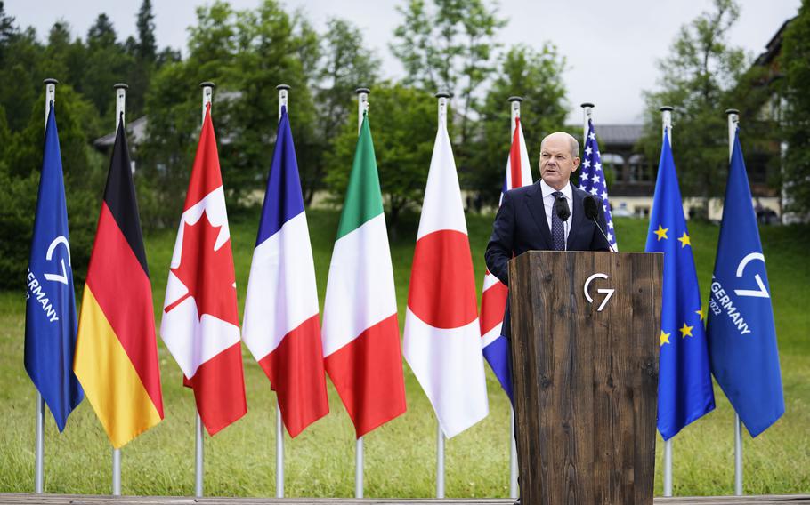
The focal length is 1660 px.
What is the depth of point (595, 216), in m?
6.949
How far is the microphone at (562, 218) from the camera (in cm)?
674.6
